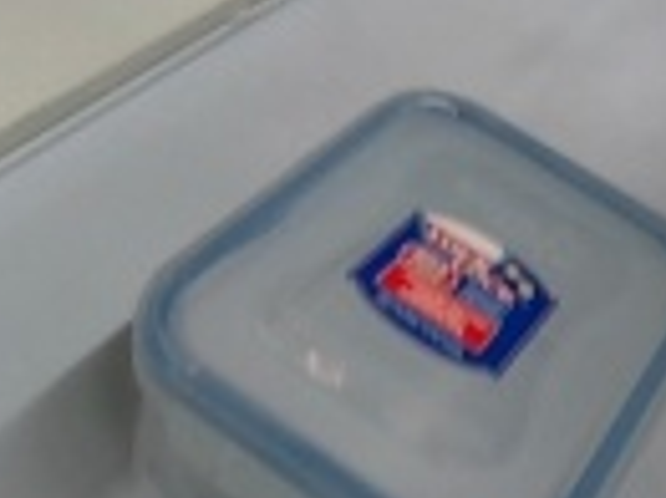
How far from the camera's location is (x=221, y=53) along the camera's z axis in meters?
0.353

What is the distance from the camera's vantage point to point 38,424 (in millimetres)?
239

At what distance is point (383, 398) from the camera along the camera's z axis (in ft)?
0.664

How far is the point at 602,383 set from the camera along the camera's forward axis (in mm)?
221

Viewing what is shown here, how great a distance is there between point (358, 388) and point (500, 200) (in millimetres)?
72

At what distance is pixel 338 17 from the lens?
15.20 inches

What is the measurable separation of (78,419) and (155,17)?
0.141m

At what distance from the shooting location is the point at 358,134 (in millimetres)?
257

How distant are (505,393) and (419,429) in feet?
0.070

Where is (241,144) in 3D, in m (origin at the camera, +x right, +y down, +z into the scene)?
(-0.027, -0.030, 0.325)

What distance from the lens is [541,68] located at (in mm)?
399

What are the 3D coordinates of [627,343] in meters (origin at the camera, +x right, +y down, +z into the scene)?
(0.062, 0.020, 0.231)

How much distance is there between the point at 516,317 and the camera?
0.225m

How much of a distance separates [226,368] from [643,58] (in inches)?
11.04

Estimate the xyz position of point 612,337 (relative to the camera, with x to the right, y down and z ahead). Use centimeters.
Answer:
(5.9, 1.9, 23.1)

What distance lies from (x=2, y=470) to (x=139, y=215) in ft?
0.280

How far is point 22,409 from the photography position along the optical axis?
241mm
